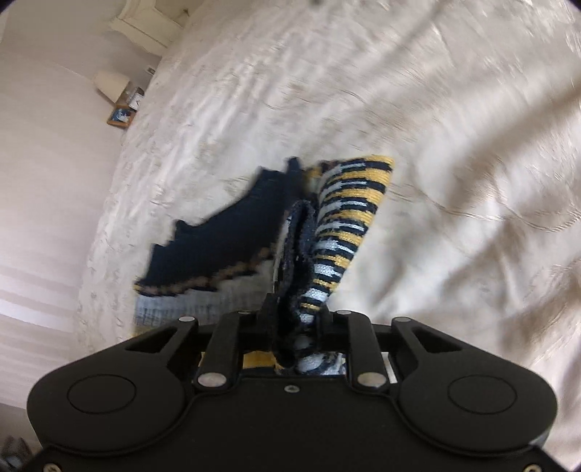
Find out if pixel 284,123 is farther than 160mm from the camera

yes

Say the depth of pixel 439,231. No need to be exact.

153mm

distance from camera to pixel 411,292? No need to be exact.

154mm

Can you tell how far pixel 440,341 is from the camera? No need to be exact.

72mm

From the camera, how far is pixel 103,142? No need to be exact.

1341mm

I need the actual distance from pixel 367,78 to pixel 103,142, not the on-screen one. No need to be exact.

1773mm

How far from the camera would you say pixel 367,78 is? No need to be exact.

227mm

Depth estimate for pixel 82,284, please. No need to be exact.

646mm

